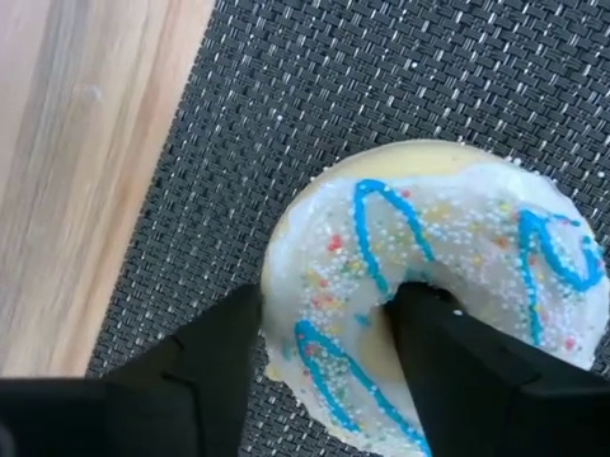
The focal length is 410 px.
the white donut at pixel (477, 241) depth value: 9 cm
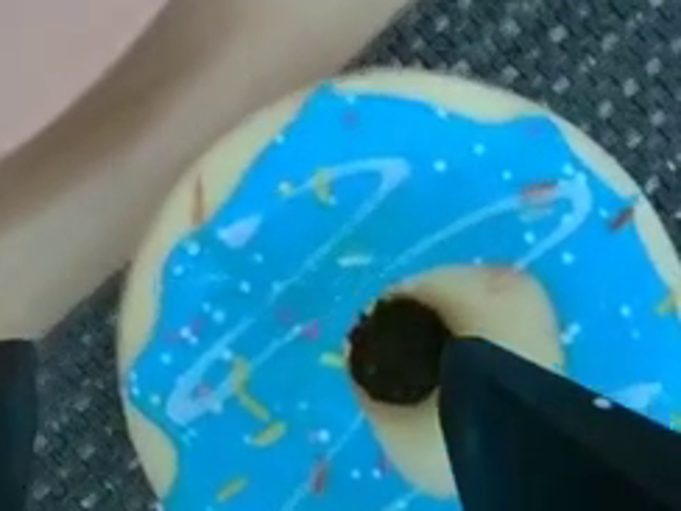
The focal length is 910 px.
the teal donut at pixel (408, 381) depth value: 13 cm
